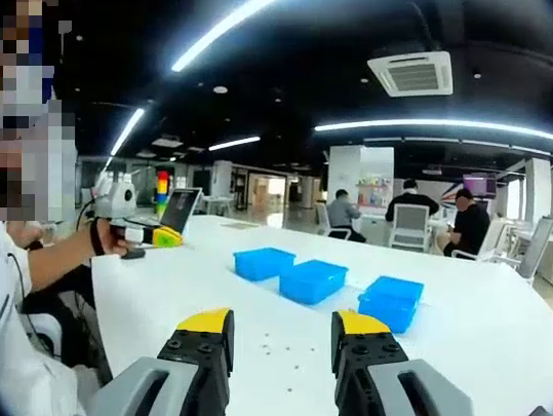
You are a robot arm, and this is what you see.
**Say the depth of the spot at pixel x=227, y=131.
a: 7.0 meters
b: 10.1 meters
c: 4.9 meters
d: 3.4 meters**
c

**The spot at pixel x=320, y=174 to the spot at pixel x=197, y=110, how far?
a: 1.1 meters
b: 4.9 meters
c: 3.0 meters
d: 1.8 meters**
c

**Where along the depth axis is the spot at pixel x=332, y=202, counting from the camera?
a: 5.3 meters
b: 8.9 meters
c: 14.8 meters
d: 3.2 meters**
d

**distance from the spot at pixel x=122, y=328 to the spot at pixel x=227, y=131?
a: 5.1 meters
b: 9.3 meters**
a

